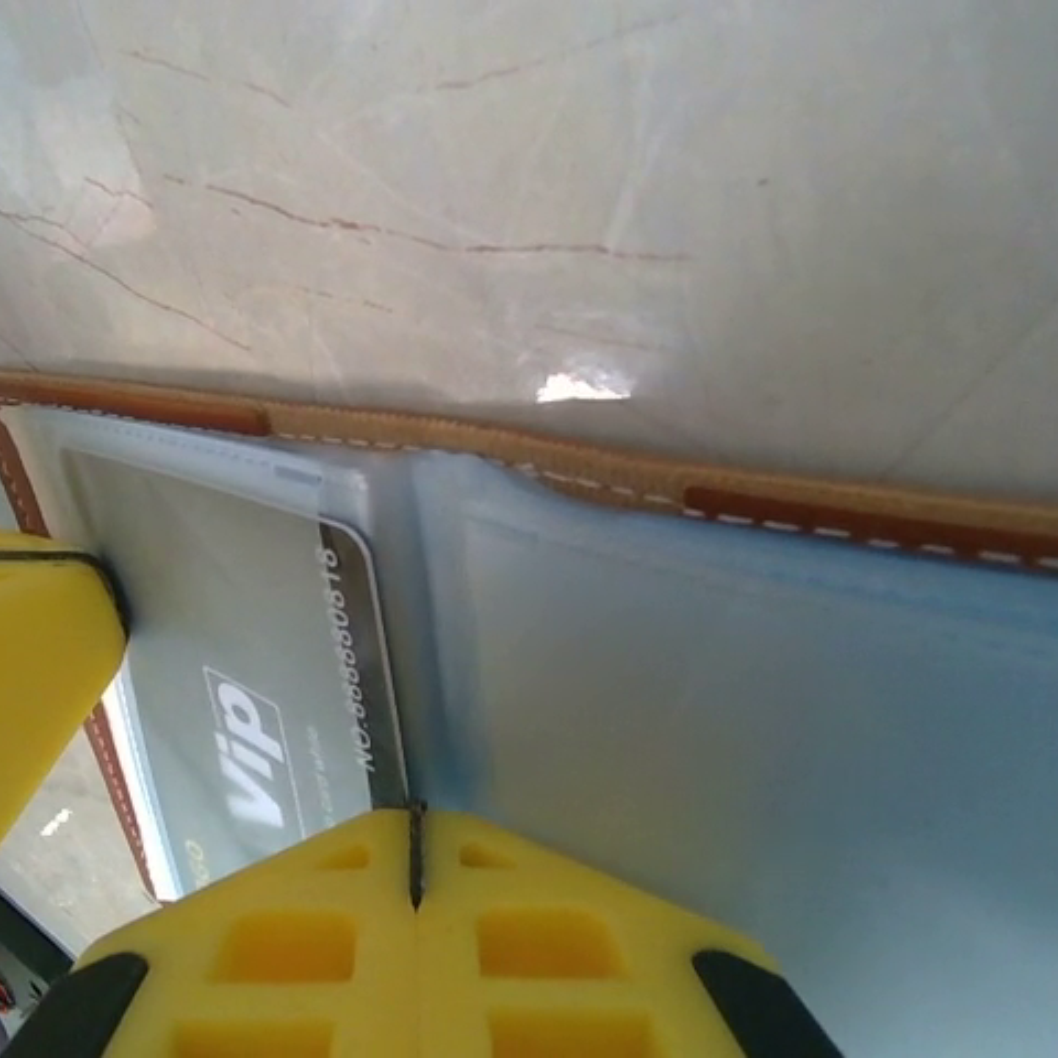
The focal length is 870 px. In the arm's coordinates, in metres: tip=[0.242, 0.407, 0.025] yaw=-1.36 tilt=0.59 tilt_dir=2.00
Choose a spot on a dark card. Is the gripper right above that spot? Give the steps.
Dark card: at (258, 684)
Spot straight below the gripper: (448, 815)
Offset right in the picture ≈ -0.026 m
Offset up in the picture ≈ 0.008 m
Picture right, in the arm's axes = (cos(yaw), sin(yaw)) = (cos(-1.36), sin(-1.36)) = (0.209, -0.978)
Picture up, in the arm's axes = (-sin(yaw), cos(yaw)) = (0.978, 0.209)
Move = offset right * picture right + offset up * picture up = -0.026 * (0.209, -0.978) + 0.008 * (0.978, 0.209) = (0.002, 0.027) m
New position = tip + move = (0.242, 0.407) + (0.002, 0.027) = (0.244, 0.434) m
Length of the move = sqrt(0.002^2 + 0.027^2) = 0.027 m
Lined up (within 0.02 m)? 0.027 >= 0.02, so no
